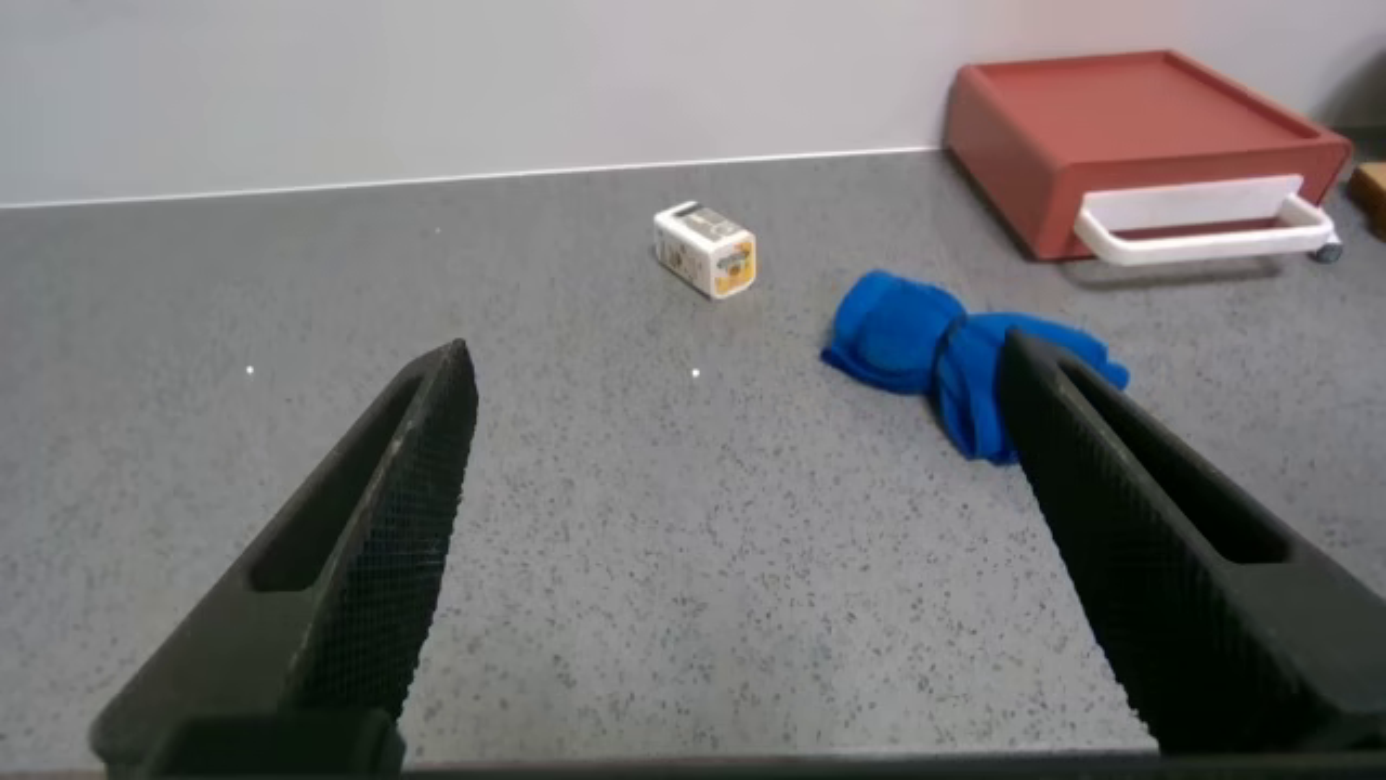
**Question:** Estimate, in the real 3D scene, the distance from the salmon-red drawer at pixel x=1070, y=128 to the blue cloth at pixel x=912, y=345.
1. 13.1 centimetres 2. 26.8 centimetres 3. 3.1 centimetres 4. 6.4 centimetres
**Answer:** 2. 26.8 centimetres

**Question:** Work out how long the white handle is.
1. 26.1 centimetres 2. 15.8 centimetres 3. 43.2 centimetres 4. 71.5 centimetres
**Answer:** 2. 15.8 centimetres

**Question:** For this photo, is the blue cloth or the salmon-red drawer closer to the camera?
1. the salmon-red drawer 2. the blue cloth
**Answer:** 2. the blue cloth

